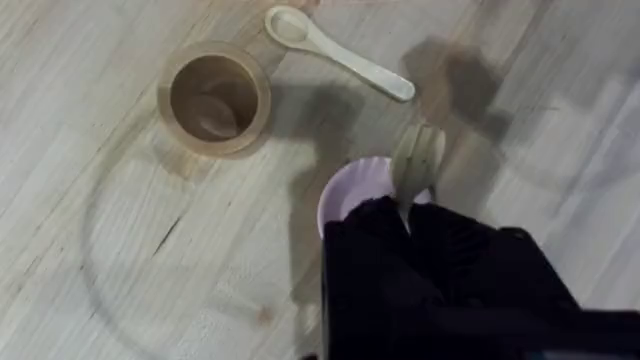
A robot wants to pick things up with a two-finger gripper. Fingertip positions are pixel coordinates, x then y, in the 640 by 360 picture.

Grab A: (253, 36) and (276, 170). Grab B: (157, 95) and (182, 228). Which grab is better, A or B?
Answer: A

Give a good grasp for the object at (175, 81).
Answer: [[172, 153], [275, 66]]

